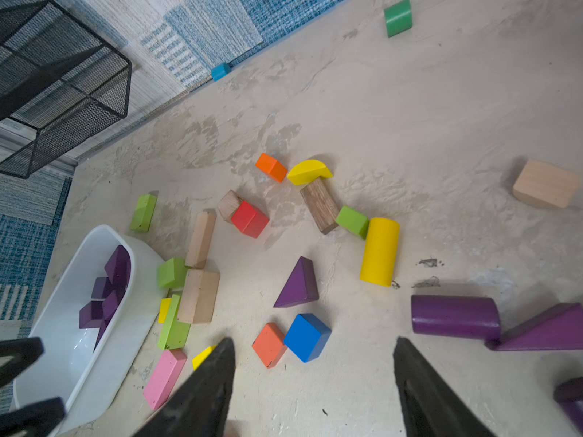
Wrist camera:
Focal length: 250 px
If motion from the purple wedge's position to the purple cylinder at <455, 317>'s position continued one more equal step, would it end up to the right or left of the purple cylinder at <455, 317>? Right.
Drawing a vertical line through the purple cylinder at <455, 317>, how many of the purple wedge and the purple cylinder at <455, 317> lie strictly to its right in the picture: none or one? None.
